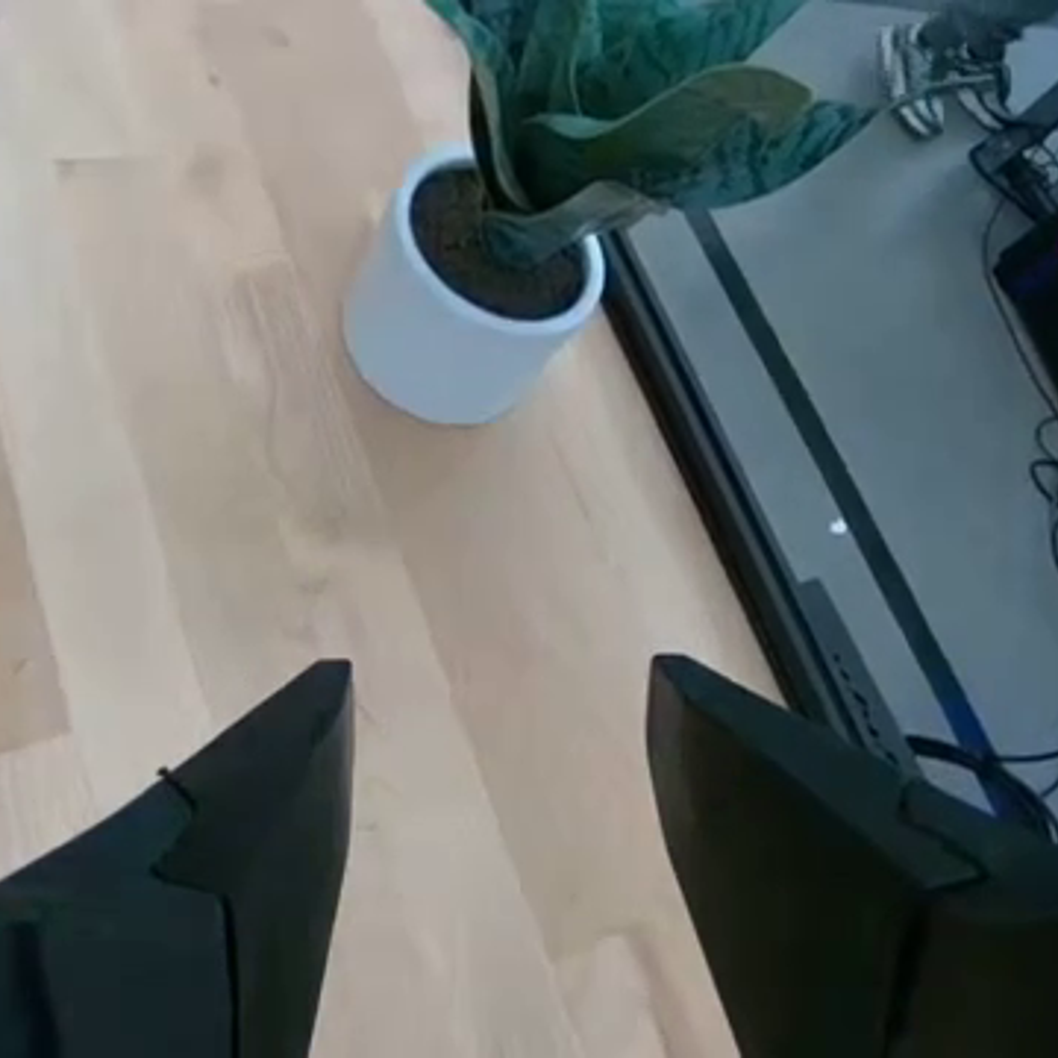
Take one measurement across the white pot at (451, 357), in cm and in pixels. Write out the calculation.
Physical size ≈ 8.6 cm
Edges: (374, 237), (547, 359)
Size in the image = √((547 − 374)² + (359 − 237)²) = 212 px
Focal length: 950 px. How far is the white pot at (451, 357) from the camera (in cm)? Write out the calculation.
Depth = focal length × physical size / size in the image = 950 × 8.6 / 212 = 38.5 cm
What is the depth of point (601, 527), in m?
0.44
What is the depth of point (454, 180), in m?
0.39
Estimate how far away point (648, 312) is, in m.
0.48
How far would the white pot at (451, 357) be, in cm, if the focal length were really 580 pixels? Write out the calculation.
Depth = focal length × physical size / size in the image = 580 × 8.6 / 212 = 23.5 cm
